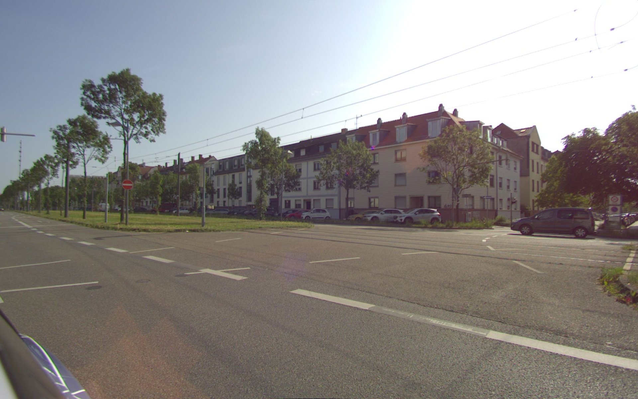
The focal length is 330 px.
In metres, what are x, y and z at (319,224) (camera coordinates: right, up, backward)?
(0.66, -3.08, -39.69)

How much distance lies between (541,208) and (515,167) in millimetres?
16271

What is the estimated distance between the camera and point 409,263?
925cm

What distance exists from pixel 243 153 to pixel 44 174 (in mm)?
38335

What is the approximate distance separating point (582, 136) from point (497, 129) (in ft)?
111

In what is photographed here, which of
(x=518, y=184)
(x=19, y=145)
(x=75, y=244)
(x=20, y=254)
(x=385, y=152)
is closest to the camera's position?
(x=20, y=254)

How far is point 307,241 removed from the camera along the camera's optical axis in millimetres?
16353

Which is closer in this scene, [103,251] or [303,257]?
[303,257]

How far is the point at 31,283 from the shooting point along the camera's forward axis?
307 inches

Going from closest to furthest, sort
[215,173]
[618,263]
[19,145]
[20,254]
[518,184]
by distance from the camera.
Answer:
1. [618,263]
2. [20,254]
3. [19,145]
4. [518,184]
5. [215,173]

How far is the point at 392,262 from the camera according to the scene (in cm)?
948

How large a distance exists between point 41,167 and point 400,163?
51574 mm

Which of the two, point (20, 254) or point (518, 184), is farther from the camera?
point (518, 184)

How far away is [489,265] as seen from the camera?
342 inches

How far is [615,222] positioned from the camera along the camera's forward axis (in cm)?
2202

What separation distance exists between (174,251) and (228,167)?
211 ft

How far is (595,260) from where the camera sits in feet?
31.4

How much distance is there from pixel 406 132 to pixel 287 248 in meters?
34.3

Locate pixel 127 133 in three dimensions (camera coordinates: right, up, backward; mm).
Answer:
(-11611, 3906, -20651)

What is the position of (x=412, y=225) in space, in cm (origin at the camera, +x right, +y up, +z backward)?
(879, -238, -2948)

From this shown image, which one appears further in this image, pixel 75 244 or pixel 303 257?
pixel 75 244

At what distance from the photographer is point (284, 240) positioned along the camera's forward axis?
54.8 feet

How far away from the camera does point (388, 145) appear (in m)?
45.5
